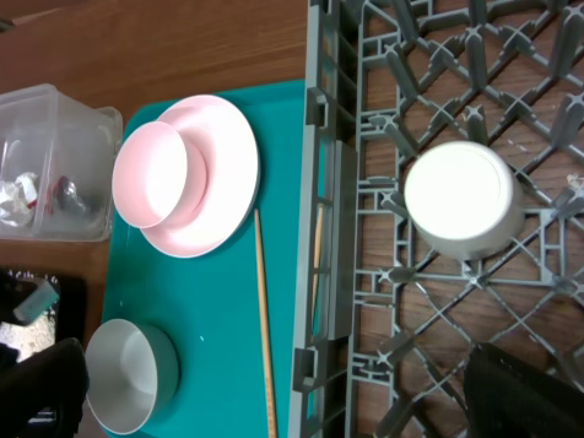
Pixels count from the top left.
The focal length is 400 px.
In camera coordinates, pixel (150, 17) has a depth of 21.4 inches.
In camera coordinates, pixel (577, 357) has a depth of 11.1 inches.
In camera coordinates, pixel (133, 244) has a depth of 19.7 inches.
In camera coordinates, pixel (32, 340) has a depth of 22.6 inches.
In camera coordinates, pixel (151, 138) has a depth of 17.8 inches.
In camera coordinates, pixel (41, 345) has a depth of 22.1 inches.
